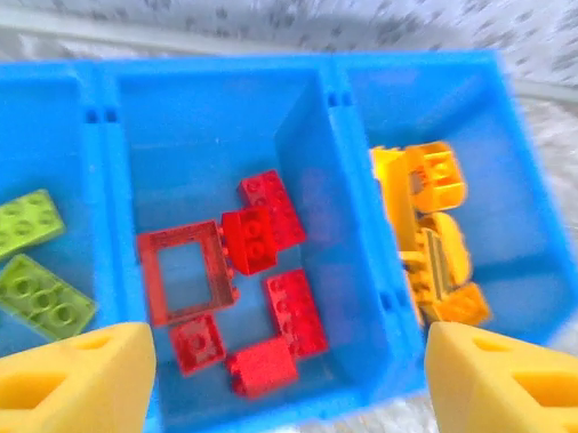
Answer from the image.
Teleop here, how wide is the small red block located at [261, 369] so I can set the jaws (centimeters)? 4.4 centimetres
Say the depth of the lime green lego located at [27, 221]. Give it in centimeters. 30.7 centimetres
